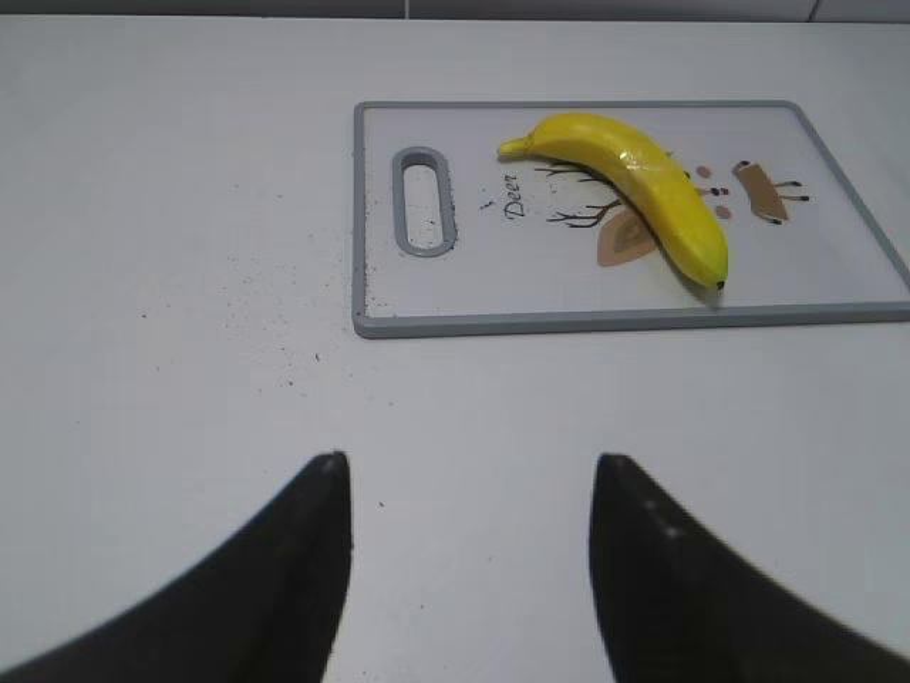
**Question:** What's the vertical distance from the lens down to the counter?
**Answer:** 32.9 cm.

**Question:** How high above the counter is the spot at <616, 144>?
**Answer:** 3.5 cm.

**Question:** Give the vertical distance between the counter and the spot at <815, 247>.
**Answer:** 0.0 cm.

